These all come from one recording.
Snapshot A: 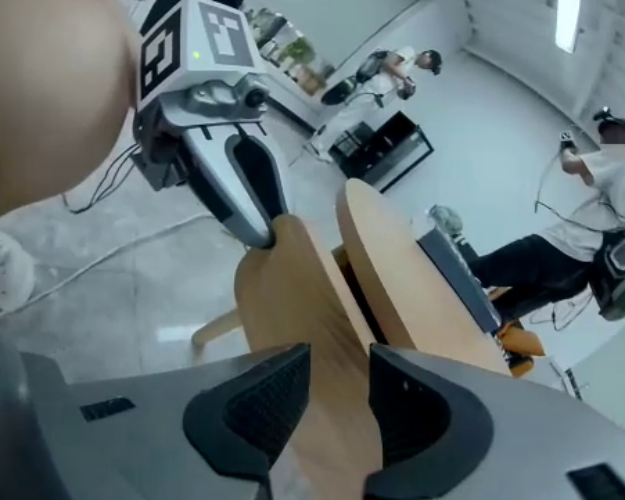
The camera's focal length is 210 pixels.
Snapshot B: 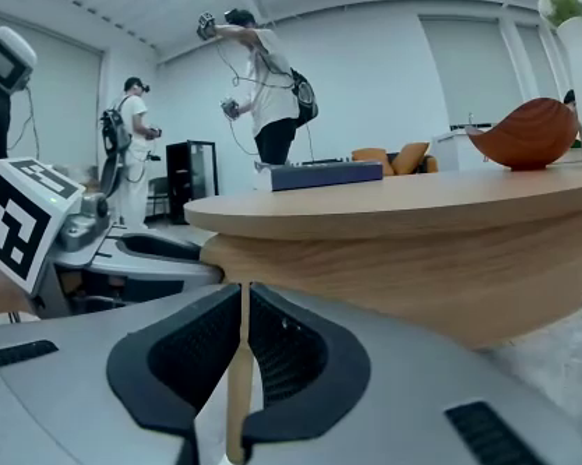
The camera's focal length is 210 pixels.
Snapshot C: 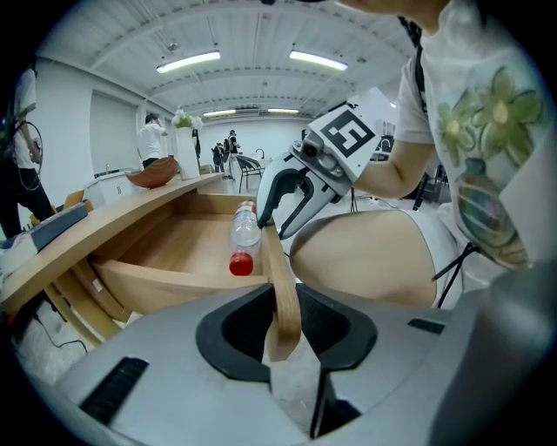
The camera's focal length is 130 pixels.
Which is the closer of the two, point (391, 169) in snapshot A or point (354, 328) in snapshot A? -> point (354, 328) in snapshot A
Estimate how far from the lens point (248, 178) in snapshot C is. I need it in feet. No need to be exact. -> 8
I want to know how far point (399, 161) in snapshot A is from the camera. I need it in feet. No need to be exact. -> 8
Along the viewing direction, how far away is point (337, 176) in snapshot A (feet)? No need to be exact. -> 7
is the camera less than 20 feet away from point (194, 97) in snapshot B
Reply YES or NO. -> YES
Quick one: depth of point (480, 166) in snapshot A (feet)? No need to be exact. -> 6
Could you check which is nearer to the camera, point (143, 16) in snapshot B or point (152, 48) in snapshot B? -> point (143, 16) in snapshot B
